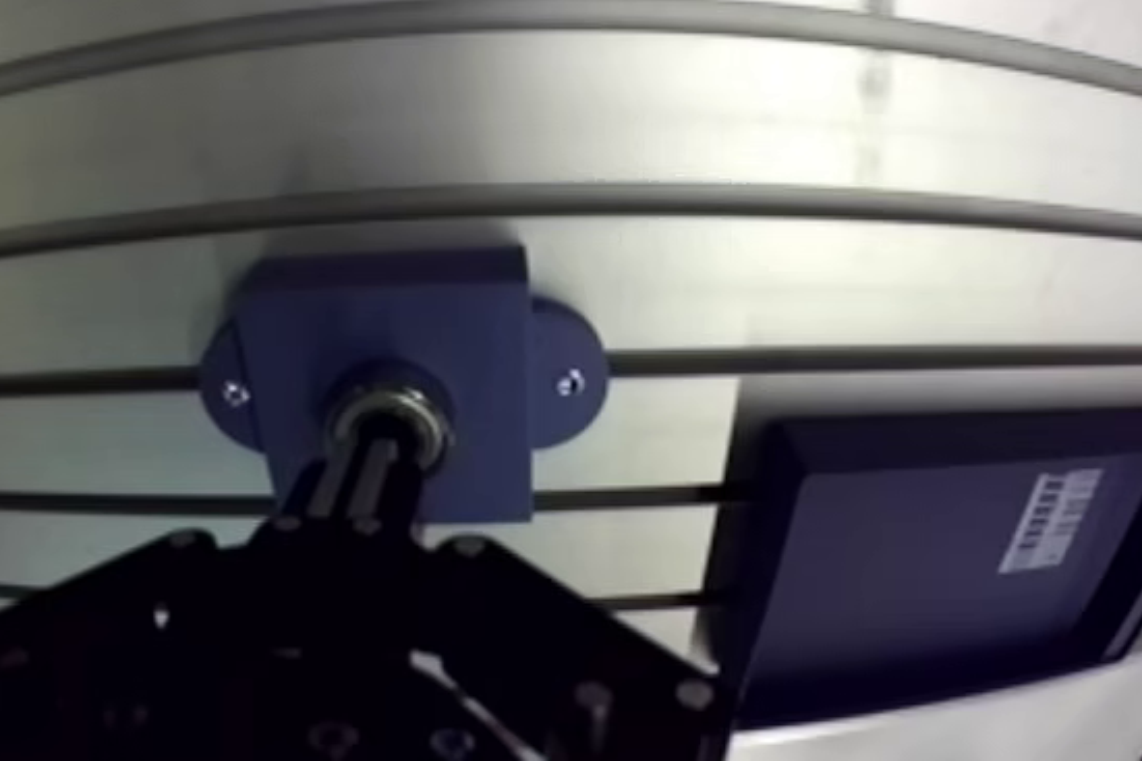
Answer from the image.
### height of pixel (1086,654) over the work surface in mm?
About 16 mm.

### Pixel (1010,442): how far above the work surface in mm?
About 16 mm.

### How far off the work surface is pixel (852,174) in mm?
About 0 mm.

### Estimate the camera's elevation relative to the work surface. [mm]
About 203 mm.

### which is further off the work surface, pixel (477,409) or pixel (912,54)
Pixel (477,409).

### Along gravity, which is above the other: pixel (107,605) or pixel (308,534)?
Pixel (107,605).

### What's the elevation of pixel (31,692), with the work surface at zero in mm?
About 139 mm.

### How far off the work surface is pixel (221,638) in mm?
About 131 mm.

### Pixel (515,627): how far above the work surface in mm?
About 123 mm.

